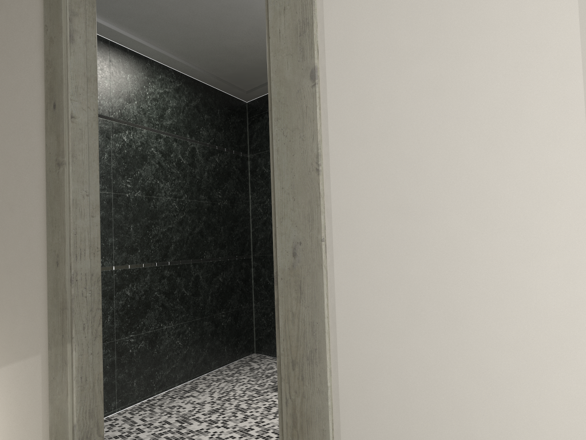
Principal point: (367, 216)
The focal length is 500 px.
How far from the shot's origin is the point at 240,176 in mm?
5430

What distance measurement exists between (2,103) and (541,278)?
265 centimetres

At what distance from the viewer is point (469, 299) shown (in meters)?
1.42

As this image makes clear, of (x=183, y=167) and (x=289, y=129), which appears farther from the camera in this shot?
(x=183, y=167)

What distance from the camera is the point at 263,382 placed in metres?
4.33

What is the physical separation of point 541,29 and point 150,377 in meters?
3.91

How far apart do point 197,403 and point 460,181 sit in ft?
10.7

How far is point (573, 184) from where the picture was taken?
134 cm

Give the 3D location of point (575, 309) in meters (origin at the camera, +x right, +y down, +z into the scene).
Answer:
(0.55, 0.25, 1.33)

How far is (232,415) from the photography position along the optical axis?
352 centimetres

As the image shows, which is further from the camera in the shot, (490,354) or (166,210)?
(166,210)

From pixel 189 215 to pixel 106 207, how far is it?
937 mm

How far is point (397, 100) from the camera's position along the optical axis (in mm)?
1501

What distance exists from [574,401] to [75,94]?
231 cm

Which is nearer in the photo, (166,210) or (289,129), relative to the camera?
(289,129)

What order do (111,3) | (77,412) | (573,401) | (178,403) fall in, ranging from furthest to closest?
(178,403), (111,3), (77,412), (573,401)

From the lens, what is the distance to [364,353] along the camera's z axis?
59.3 inches

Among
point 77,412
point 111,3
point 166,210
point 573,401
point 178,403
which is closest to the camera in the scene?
point 573,401

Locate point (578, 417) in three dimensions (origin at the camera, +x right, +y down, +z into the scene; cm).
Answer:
(55, 53, 132)

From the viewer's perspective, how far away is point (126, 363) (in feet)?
12.5

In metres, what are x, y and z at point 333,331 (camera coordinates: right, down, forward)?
(-0.11, 0.36, 1.54)

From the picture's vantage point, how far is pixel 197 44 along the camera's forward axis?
4050mm

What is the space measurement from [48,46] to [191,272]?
2642 millimetres
